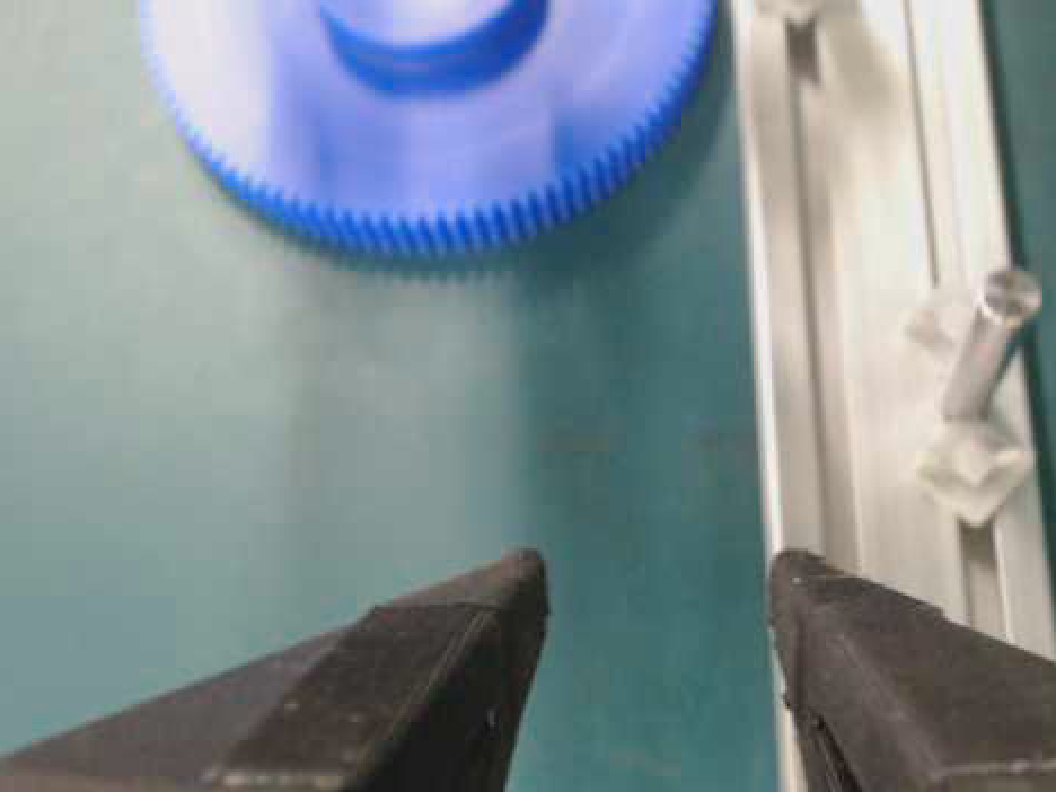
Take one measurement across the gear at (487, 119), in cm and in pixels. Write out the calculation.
True size ≈ 13.1 cm
Edge pixels: (174, 119), (678, 119)
Size in the image = 678 − 174 = 504 px
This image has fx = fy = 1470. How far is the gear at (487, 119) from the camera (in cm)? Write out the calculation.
Depth = focal length × true size ÷ size in the image = 1470 × 13.1 ÷ 504 = 38.2 cm
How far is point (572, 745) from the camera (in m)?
0.329
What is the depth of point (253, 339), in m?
0.362
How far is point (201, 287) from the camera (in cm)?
36.7
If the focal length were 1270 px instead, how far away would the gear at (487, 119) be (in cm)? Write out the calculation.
Depth = focal length × true size ÷ size in the image = 1270 × 13.1 ÷ 504 = 33.0 cm
